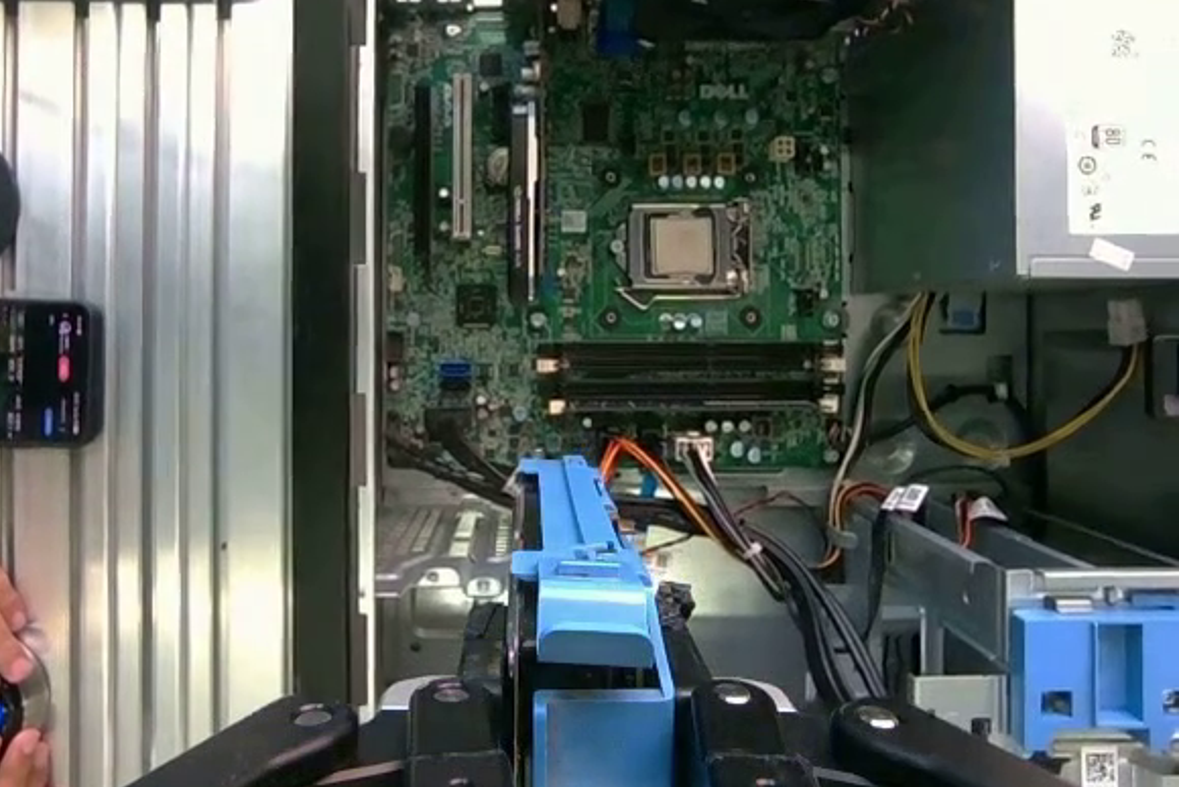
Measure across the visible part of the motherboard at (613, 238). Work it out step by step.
Physical span ≈ 20.2 cm
Edges: (608, 436), (619, 56)
Span in the image = √((619 − 608)² + (436 − 56)²) = 380 px
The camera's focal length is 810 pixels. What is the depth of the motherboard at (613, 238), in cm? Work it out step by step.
Distance from the camera = focal length × physical span ÷ span in the image = 810 × 20.2 ÷ 380 = 43.1 cm
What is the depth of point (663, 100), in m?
0.43
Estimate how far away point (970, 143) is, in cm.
32.0
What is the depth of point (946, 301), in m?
0.44
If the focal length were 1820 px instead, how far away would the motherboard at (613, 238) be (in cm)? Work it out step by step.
Distance from the camera = focal length × physical span ÷ span in the image = 1820 × 20.2 ÷ 380 = 96.7 cm
